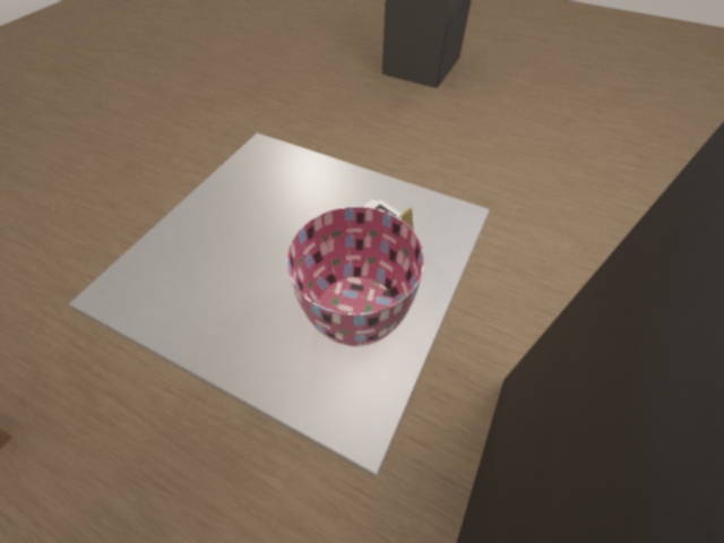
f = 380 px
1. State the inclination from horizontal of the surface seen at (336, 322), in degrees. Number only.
88
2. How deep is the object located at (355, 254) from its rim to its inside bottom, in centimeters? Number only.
18.2
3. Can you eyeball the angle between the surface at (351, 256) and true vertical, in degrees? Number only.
15
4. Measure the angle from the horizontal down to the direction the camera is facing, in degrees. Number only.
54
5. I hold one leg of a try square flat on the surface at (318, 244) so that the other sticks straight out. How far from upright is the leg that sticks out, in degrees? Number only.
84
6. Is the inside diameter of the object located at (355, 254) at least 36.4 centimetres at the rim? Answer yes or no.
no
